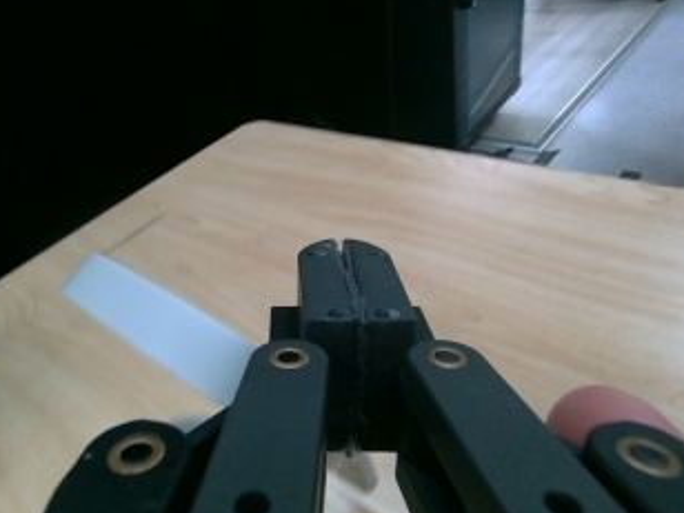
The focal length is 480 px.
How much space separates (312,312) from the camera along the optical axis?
0.272ft

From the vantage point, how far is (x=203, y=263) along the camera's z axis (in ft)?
1.311

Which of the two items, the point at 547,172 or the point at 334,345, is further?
the point at 547,172

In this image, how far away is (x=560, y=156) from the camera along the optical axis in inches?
62.91

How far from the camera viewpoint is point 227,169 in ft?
1.720

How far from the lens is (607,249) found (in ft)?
1.096

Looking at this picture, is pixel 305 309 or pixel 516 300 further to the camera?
pixel 516 300

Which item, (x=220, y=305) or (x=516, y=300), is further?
(x=220, y=305)

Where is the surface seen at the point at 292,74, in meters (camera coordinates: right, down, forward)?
(-0.136, -0.487, 1.279)

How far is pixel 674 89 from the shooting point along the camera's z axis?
1809 mm

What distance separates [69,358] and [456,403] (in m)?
0.352

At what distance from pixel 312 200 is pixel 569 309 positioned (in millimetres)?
233

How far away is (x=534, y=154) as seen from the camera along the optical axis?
64.24 inches

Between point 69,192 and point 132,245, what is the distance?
1.327 feet

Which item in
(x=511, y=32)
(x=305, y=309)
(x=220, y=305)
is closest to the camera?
(x=305, y=309)

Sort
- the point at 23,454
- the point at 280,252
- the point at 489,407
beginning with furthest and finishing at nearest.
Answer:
the point at 280,252 > the point at 23,454 > the point at 489,407

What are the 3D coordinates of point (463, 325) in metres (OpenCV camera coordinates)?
(0.074, 0.042, 0.304)

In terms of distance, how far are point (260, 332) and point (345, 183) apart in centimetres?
18.8

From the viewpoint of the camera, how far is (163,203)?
19.36 inches

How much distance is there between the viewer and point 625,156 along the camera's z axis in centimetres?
153.9

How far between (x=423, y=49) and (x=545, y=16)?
1.751 meters

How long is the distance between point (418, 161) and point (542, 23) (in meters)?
2.613

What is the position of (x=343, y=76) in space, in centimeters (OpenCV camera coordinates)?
(0.0, -51.7, 138.9)
